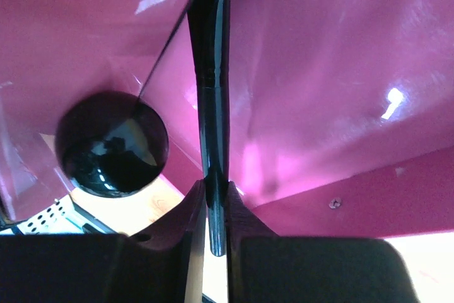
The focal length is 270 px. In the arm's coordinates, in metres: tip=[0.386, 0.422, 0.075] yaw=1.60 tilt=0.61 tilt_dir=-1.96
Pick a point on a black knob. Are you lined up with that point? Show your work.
Black knob: pixel (111, 139)
Where the gripper would land if lowered straight down: (247, 152)
Error right in the picture: about -0.040 m
Error up in the picture: about 0.032 m
Picture right, in the arm's axes = (cos(yaw), sin(yaw)) = (cos(1.60), sin(1.60)) = (-0.029, 1.000)
Picture up, in the arm's axes = (-sin(yaw), cos(yaw)) = (-1.000, -0.029)
Move = error right * picture right + error up * picture up = -0.040 * (-0.029, 1.000) + 0.032 * (-1.000, -0.029) = (-0.031, -0.041) m
Goal = tip + move = (0.386, 0.422) + (-0.031, -0.041) = (0.355, 0.381) m
Distance to move = sqrt((-0.031)^2 + (-0.041)^2) = 0.051 m
Lined up (within 0.02 m)? 0.051 >= 0.02, so no
